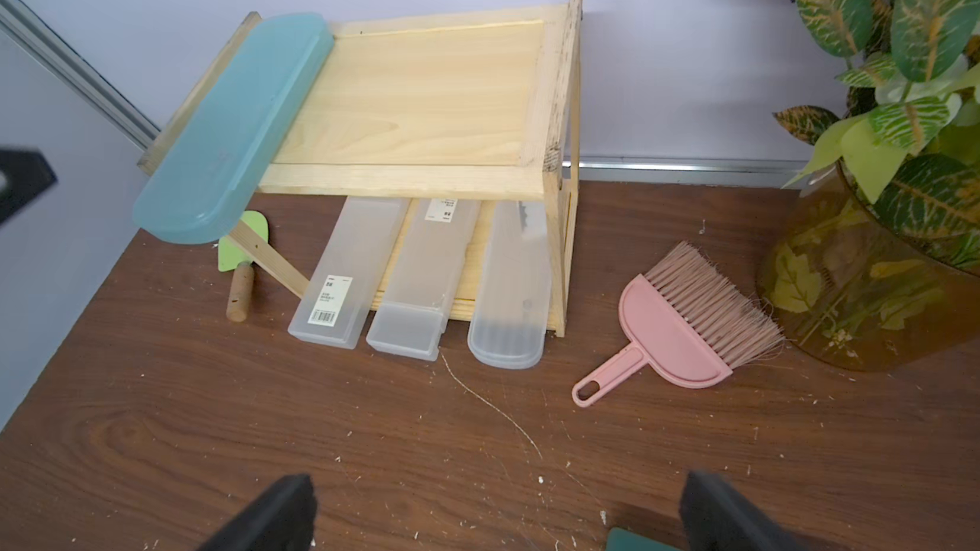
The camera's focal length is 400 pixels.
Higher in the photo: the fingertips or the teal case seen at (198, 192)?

The teal case seen at (198, 192).

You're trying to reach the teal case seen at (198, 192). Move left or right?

Left.

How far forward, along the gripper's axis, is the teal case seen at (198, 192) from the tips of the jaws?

21.2 cm.

